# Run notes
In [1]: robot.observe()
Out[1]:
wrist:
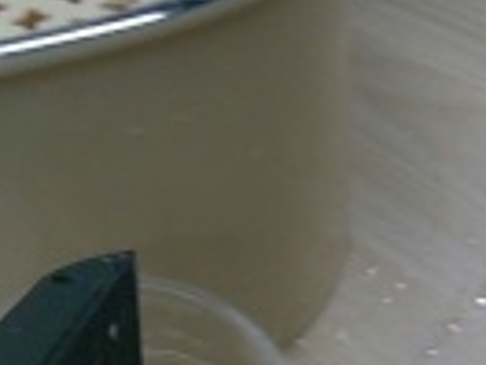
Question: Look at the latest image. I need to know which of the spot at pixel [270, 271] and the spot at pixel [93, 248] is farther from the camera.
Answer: the spot at pixel [270, 271]

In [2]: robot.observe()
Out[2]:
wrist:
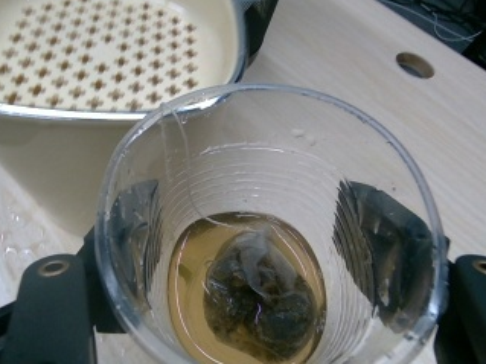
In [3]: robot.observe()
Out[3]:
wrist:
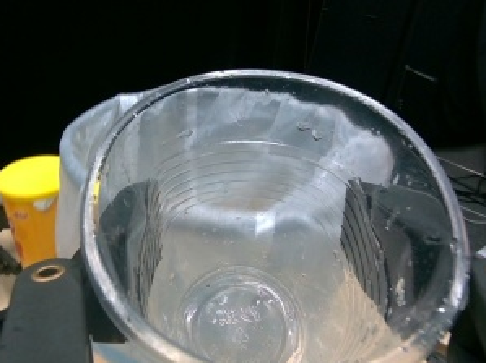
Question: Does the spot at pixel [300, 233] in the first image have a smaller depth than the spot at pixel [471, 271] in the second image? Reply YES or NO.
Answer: NO

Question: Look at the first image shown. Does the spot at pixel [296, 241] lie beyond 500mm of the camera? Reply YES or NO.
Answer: NO

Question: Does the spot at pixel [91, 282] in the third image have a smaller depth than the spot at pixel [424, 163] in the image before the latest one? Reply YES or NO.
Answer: YES

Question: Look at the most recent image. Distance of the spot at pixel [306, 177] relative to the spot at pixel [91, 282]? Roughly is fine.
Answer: 97mm

